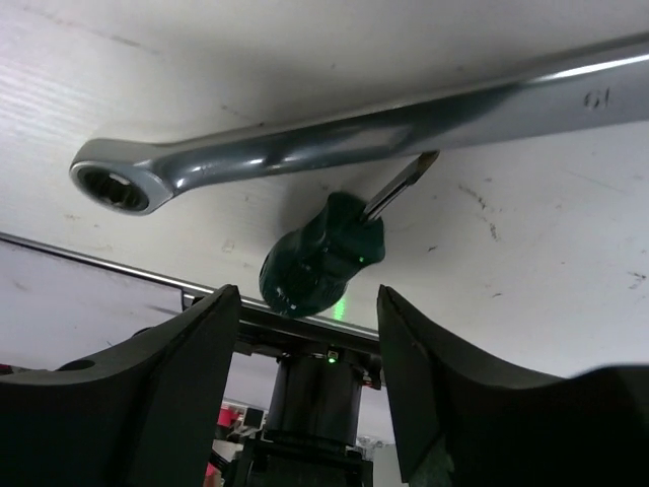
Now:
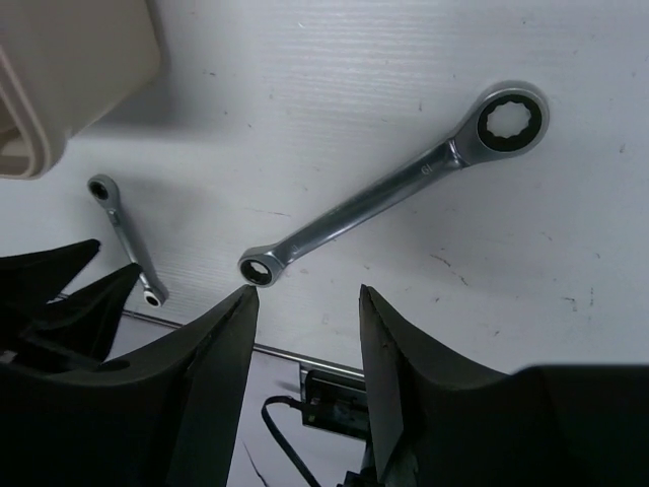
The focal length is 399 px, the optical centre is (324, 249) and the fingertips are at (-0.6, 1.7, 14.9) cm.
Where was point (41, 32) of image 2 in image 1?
out of view
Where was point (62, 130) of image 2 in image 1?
out of view
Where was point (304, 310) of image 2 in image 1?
[191, 231]
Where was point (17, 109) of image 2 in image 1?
out of view
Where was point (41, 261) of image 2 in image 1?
out of view
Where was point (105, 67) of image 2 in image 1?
out of view
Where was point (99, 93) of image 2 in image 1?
out of view
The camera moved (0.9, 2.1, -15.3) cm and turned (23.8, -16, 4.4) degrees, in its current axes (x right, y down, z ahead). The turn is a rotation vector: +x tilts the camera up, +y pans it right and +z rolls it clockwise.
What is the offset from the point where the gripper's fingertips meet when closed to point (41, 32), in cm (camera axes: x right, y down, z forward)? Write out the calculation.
In image 1: out of view, so can't triangulate
Estimated depth ≈ 14.7 cm
Right of the camera ≈ -10.6 cm
Down from the camera ≈ -8.1 cm
Offset = (right, down, depth) - fingertips = (-10.6, -8.1, 14.7) - (-0.6, 1.7, 14.9) = (-10.0, -9.8, -0.2) cm
Would the fingertips close on that exact spot? no
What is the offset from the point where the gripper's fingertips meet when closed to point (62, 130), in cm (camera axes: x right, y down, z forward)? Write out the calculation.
In image 1: out of view, so can't triangulate
Estimated depth ≈ 16.1 cm
Right of the camera ≈ -10.8 cm
Down from the camera ≈ -4.9 cm
Offset = (right, down, depth) - fingertips = (-10.8, -4.9, 16.1) - (-0.6, 1.7, 14.9) = (-10.2, -6.6, 1.2) cm
Would the fingertips close on that exact spot? no
